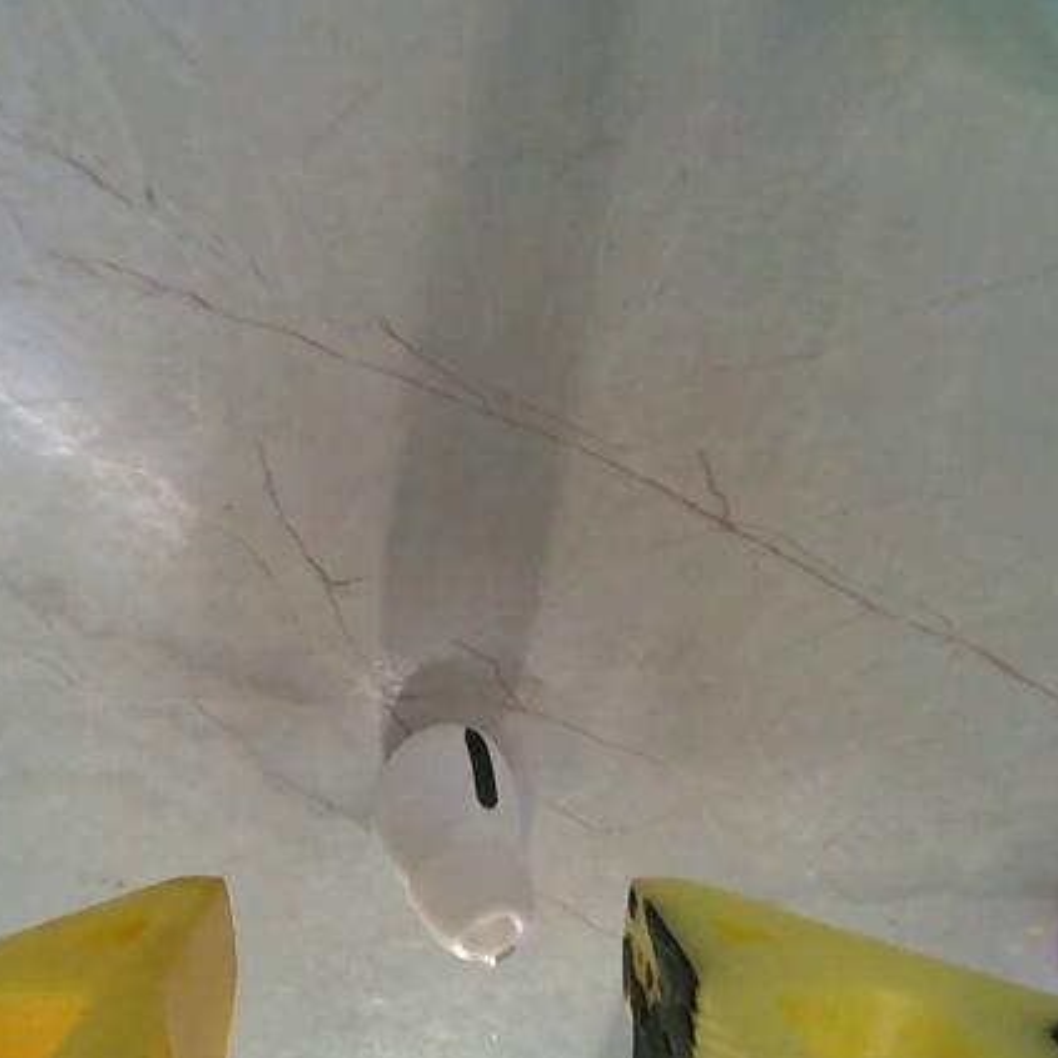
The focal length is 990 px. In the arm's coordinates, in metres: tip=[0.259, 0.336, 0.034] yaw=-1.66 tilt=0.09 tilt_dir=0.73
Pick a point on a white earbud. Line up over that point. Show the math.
White earbud: pixel (448, 811)
Spot straight below the gripper: (428, 911)
Offset right in the image ≈ 0.002 m
Offset up in the image ≈ 0.007 m
Image right, in the arm's axes = (cos(yaw), sin(yaw)) = (cos(-1.66), sin(-1.66)) = (-0.089, -0.996)
Image up, in the arm's axes = (-sin(yaw), cos(yaw)) = (0.996, -0.089)
Move = offset right × image right + offset up × image up = 0.002 × (-0.089, -0.996) + 0.007 × (0.996, -0.089) = (0.007, -0.003) m
Goal = tip + move = (0.259, 0.336) + (0.007, -0.003) = (0.266, 0.333) m
Distance to move = √(0.007² + (-0.003)²) = 0.008 m
Lined up already (within 0.02 m)? 0.008 < 0.02, so yes
